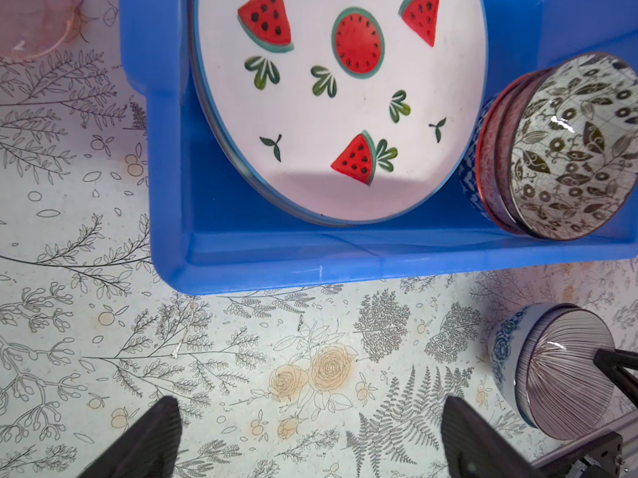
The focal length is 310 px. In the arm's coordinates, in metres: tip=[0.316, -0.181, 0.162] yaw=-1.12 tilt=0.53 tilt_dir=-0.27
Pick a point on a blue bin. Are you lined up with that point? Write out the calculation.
Blue bin: at (362, 270)
Spot straight below the gripper: (235, 291)
Error right in the picture ≈ 0.050 m
Error up in the picture ≈ 0.028 m
Picture right, in the arm's axes = (cos(yaw), sin(yaw)) = (cos(-1.12), sin(-1.12)) = (0.436, -0.900)
Picture up, in the arm's axes = (-sin(yaw), cos(yaw)) = (0.900, 0.436)
Move = error right · picture right + error up · picture up = 0.050 · (0.436, -0.900) + 0.028 · (0.900, 0.436) = (0.047, -0.033) m
Goal = tip + move = (0.316, -0.181) + (0.047, -0.033) = (0.363, -0.214) m
Length of the move = √(0.047² + (-0.033)²) = 0.057 m
Lined up (within 0.02 m)? 0.057 ≥ 0.02, so no
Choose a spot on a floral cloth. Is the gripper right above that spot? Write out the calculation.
Floral cloth: at (23, 232)
Spot straight below the gripper: (235, 291)
Error right in the picture ≈ -0.124 m
Error up in the picture ≈ 0.045 m
Picture right, in the arm's axes = (cos(yaw), sin(yaw)) = (cos(-1.12), sin(-1.12)) = (0.436, -0.900)
Picture up, in the arm's axes = (-sin(yaw), cos(yaw)) = (0.900, 0.436)
Move = error right · picture right + error up · picture up = -0.124 · (0.436, -0.900) + 0.045 · (0.900, 0.436) = (-0.014, 0.131) m
Goal = tip + move = (0.316, -0.181) + (-0.014, 0.131) = (0.302, -0.050) m
Length of the move = √((-0.014)² + 0.131²) = 0.132 m
Lined up (within 0.02 m)? 0.132 ≥ 0.02, so no
